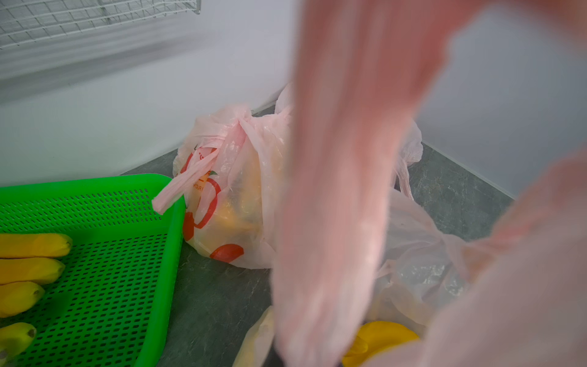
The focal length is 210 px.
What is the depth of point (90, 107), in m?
0.37
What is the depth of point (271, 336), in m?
0.21
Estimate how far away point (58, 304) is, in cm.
29.0
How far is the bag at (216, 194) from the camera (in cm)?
29.5
